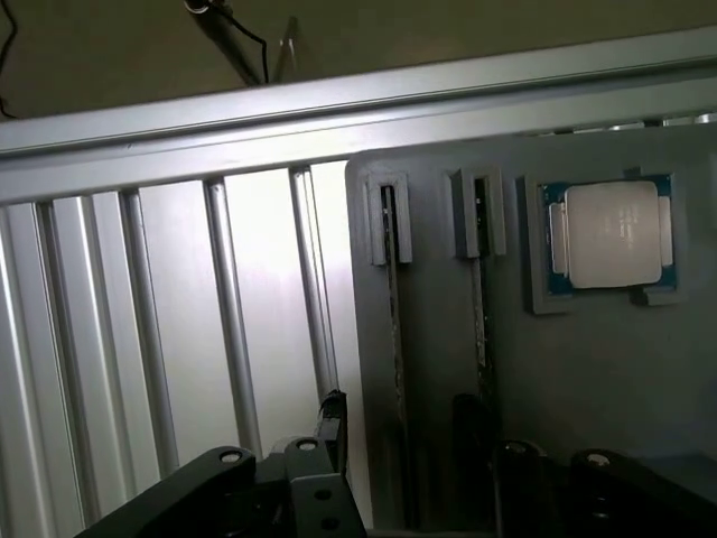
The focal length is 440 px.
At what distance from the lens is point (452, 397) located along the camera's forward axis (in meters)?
0.19

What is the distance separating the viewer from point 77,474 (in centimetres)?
20.3

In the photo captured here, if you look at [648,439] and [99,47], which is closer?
[648,439]

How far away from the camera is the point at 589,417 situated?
191 mm

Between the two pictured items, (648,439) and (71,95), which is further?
(71,95)

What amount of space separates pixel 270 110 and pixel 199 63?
1057mm

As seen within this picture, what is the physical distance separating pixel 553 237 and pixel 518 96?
6.8 centimetres

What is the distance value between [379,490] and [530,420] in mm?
73

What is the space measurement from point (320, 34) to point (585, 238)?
1076 mm

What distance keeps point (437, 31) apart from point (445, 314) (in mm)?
1085

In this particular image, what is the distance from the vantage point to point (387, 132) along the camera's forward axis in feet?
0.64

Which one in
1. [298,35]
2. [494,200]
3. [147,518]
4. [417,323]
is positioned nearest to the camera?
[147,518]

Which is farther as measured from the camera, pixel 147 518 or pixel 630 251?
pixel 630 251

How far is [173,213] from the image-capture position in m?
0.20

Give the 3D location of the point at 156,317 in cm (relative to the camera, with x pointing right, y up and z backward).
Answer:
(-9.4, -2.0, -20.4)

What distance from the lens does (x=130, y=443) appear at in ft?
0.67

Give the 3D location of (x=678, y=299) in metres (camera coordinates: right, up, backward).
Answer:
(0.131, -0.011, -0.179)

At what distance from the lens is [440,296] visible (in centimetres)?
18.7

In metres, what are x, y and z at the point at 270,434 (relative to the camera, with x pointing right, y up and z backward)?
(-0.040, -0.074, -0.203)

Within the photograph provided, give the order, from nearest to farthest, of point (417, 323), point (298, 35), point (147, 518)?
point (147, 518) < point (417, 323) < point (298, 35)

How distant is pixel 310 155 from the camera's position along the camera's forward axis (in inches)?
7.75

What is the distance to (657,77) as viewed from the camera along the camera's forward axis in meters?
0.20

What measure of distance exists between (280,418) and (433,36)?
3.626ft
